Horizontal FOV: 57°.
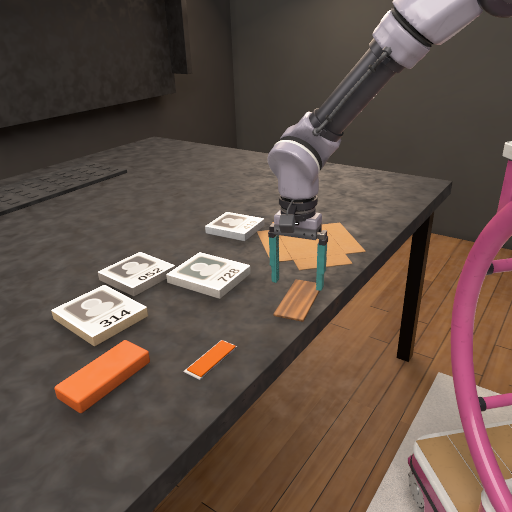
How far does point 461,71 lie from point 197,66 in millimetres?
1547

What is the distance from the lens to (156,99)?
277.3 centimetres

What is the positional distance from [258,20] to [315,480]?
2.709 m

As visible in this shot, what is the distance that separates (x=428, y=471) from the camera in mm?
1184

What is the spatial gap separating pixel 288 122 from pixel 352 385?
1.993 metres

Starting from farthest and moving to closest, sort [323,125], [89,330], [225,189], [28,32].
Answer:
1. [28,32]
2. [225,189]
3. [89,330]
4. [323,125]

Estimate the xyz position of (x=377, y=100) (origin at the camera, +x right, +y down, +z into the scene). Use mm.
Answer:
(714, -914, 2781)

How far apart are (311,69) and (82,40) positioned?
138.0cm

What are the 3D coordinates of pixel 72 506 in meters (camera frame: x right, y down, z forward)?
(-0.217, 0.297, 0.561)

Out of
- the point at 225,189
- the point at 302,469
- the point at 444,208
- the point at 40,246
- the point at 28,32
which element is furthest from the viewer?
the point at 444,208

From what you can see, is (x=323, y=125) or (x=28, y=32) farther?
(x=28, y=32)

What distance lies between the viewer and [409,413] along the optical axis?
1.619 metres

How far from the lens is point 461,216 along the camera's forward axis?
2764 millimetres

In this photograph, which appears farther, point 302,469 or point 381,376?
point 381,376

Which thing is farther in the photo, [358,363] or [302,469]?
[358,363]

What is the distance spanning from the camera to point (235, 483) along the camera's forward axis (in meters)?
1.398

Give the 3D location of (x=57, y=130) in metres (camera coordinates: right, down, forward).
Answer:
(-0.968, -0.612, 2.308)

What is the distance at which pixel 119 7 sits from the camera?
231.4cm

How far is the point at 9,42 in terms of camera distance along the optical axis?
193.5 cm

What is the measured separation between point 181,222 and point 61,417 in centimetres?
72.1

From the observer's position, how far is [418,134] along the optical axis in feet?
8.930

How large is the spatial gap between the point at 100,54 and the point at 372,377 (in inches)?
76.02

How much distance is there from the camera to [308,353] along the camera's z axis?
1921mm
